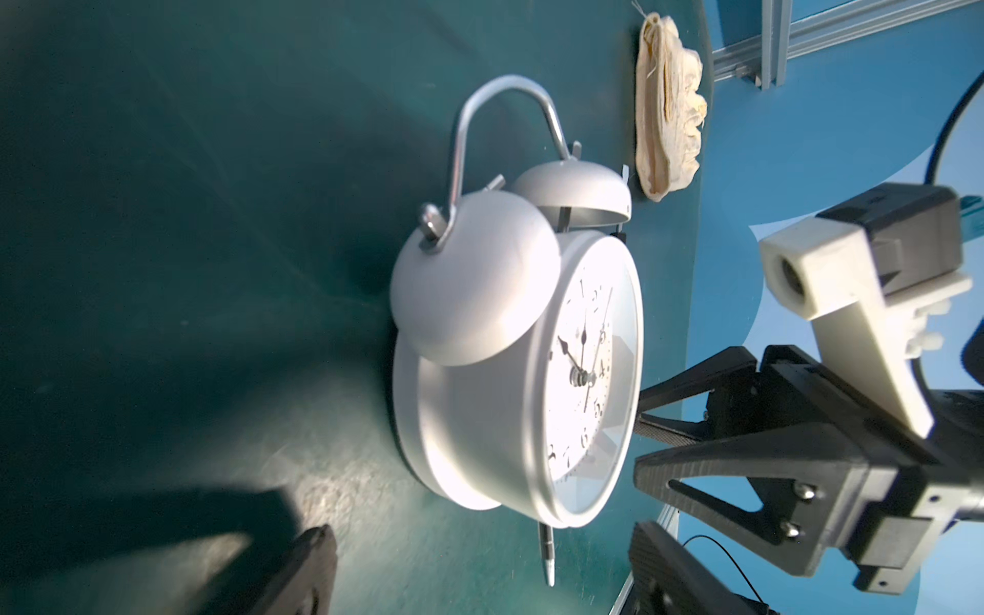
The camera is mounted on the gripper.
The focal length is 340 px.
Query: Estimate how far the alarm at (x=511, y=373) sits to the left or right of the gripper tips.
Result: 0.6 centimeters to the right
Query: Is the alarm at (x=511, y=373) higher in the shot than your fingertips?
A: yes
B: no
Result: A: yes
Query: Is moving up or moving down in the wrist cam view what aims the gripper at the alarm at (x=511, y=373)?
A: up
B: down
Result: A: up
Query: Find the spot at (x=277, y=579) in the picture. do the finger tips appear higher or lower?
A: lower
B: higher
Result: B: higher
